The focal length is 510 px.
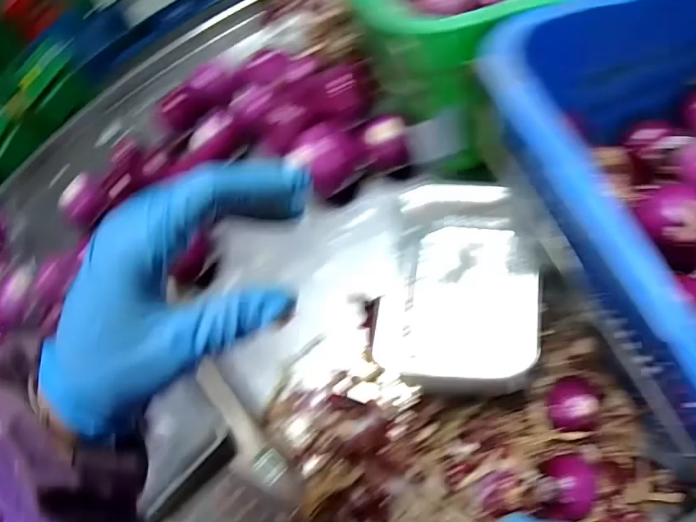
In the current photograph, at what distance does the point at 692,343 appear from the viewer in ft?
0.777

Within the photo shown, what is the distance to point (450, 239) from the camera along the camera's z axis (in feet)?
1.643

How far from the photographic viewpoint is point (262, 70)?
74.6 cm

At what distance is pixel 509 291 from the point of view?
1.450 feet

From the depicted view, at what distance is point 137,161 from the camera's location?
75.4cm

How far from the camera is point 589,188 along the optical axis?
29.9cm

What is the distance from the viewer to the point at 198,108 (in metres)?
0.787

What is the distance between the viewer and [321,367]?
0.624m

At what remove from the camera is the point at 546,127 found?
12.71 inches
